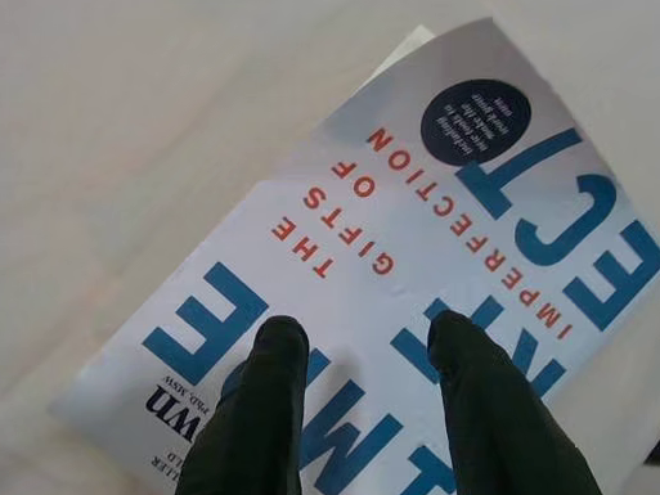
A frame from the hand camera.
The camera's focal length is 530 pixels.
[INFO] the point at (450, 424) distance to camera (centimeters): 8.3
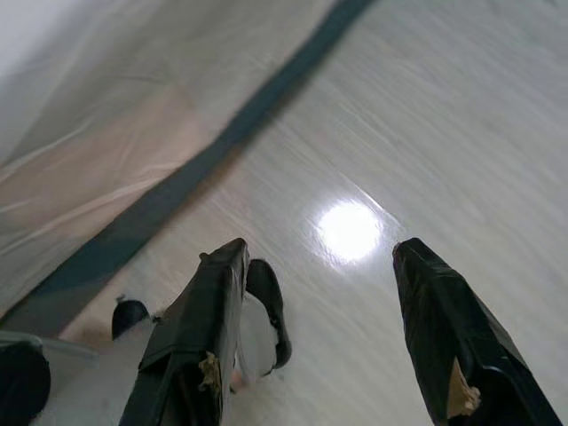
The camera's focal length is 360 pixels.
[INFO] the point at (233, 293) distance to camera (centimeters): 8.4
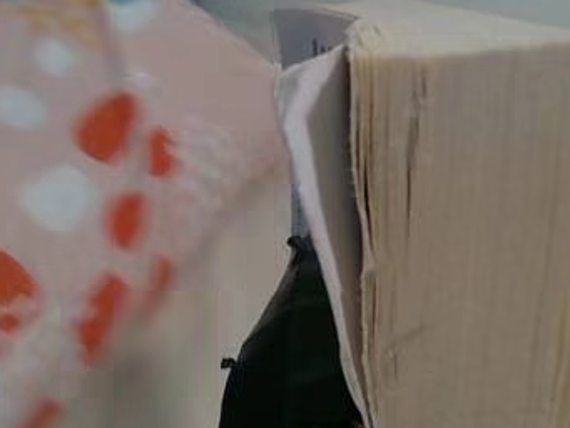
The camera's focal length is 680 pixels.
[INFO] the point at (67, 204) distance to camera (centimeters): 52.4
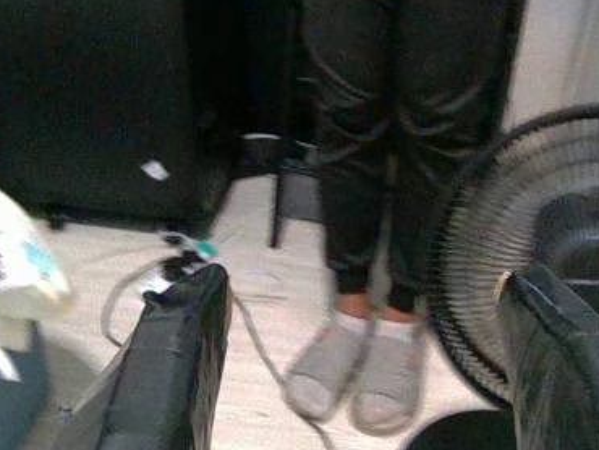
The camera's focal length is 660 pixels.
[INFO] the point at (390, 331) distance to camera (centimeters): 115.2
